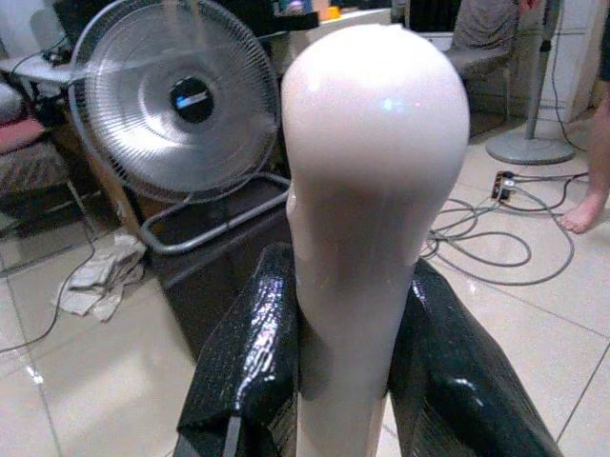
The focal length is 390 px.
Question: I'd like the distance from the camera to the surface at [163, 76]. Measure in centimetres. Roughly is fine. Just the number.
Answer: 81

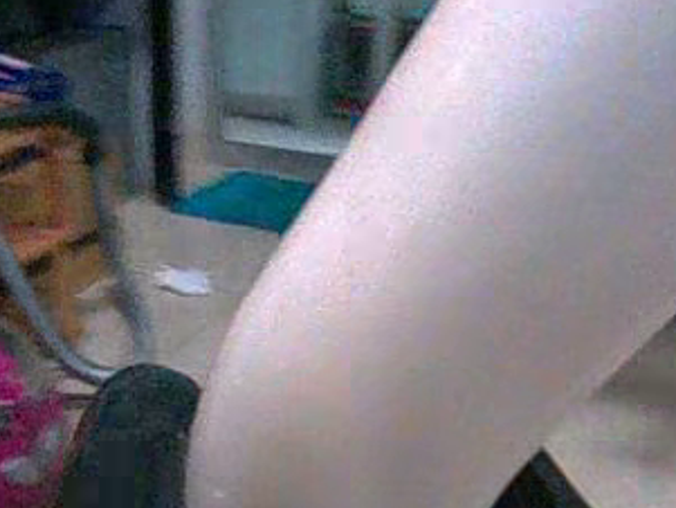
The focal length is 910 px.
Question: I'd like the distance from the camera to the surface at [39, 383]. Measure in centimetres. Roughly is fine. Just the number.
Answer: 108

